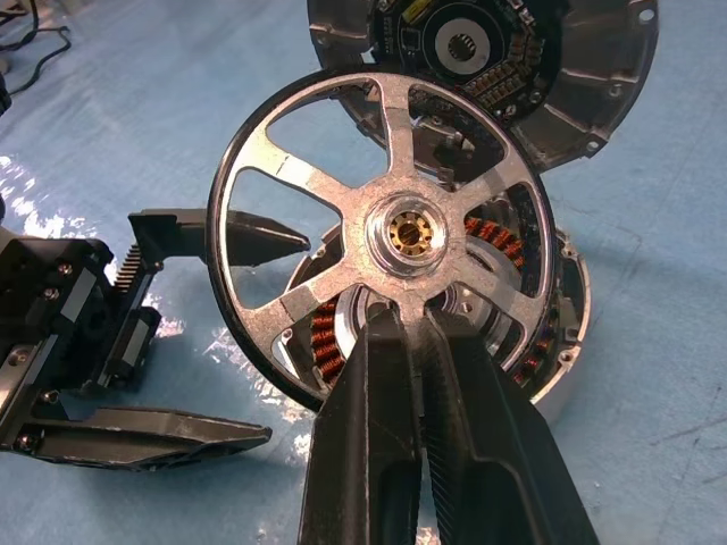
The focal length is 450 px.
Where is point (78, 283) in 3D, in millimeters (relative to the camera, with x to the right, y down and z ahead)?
(-101, 3, 161)

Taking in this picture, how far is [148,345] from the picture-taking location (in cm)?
19.6

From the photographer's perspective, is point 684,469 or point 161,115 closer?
point 684,469

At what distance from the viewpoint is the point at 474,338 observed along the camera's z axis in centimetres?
8.0

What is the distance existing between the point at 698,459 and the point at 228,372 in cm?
16.1

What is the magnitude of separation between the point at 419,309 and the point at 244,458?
4.10 inches

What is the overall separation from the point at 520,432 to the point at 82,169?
433 millimetres

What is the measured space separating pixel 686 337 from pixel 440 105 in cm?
10.7

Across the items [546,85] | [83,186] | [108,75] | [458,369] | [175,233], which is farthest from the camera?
[108,75]

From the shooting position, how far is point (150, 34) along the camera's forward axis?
56.2 cm

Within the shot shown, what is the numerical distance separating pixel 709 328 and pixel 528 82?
9.7 cm

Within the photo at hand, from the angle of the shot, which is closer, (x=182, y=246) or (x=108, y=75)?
(x=182, y=246)

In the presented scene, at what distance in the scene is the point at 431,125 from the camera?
0.455ft

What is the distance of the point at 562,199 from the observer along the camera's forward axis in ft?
0.625

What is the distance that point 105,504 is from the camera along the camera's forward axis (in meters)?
0.168

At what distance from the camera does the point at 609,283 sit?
0.162 m

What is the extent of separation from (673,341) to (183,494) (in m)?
0.175

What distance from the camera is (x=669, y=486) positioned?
122 millimetres

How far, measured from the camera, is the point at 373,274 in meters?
0.096

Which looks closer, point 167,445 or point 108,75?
point 167,445

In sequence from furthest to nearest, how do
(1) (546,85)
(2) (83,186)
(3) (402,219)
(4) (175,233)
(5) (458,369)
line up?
1. (2) (83,186)
2. (4) (175,233)
3. (1) (546,85)
4. (3) (402,219)
5. (5) (458,369)

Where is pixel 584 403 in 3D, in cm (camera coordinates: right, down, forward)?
(7.0, 4.1, 14.0)

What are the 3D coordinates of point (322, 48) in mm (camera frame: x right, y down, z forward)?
(-11, -70, 138)
